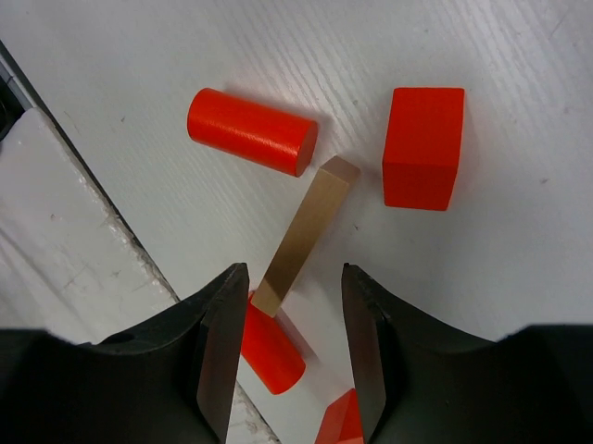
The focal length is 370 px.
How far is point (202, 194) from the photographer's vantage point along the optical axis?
18.7 cm

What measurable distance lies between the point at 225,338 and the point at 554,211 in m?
0.13

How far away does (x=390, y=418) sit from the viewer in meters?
0.07

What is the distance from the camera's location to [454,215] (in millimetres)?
147

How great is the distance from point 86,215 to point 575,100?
244mm

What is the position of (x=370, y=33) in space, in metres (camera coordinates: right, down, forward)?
(0.029, -0.069, 0.135)

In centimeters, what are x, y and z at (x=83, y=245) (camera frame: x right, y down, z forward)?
(-13.3, 1.6, 23.1)

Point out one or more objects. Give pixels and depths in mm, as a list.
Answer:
- tan stick [308,227]: 145 mm
- bench [519,74]: 123 mm
- red cylinder [252,131]: 141 mm

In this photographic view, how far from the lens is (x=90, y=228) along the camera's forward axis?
223mm

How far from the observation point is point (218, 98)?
14.5cm

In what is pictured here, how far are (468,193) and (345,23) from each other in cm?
8.1

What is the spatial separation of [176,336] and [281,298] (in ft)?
0.30

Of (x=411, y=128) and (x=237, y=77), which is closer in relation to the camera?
(x=411, y=128)

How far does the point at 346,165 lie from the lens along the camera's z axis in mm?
151

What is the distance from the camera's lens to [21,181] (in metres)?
0.23

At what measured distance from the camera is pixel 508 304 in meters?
0.15

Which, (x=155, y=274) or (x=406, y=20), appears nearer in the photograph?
(x=406, y=20)

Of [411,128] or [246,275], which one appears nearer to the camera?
[411,128]
